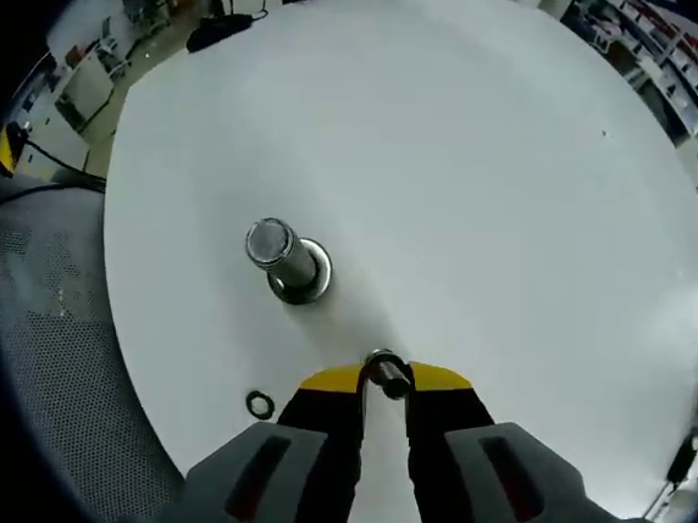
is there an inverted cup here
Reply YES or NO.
NO
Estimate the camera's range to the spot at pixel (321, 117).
0.184 m
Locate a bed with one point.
There isn't a bed in this view.
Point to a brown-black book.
I don't see the brown-black book anywhere in the frame.
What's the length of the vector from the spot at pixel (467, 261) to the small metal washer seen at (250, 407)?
0.164 m
